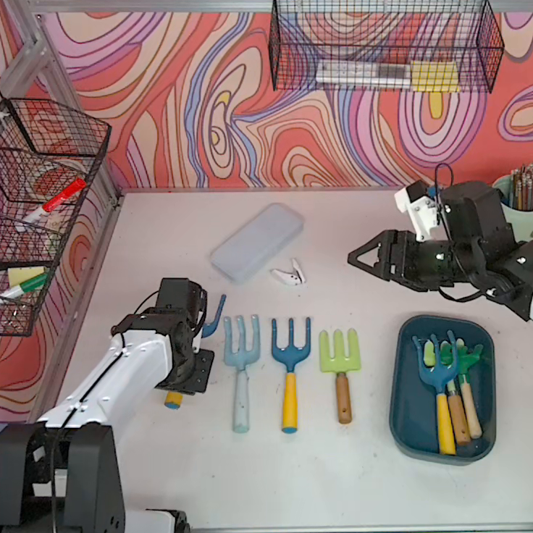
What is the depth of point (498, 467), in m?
0.841
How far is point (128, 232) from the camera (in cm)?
120.0
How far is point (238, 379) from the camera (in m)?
0.922
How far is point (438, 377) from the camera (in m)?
0.923
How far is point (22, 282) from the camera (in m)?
0.731
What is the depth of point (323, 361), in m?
0.957
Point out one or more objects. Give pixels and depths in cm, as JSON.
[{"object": "teal storage box", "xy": [413, 425], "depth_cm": 87.0}, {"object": "pencils in cup", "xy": [527, 180], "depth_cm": 99.5}, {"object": "yellow eraser in basket", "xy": [437, 71], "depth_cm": 92.6}, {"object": "blue tool yellow handle", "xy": [439, 375], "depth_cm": 92.6}]
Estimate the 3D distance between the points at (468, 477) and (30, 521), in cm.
62.2
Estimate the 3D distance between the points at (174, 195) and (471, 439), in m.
0.846
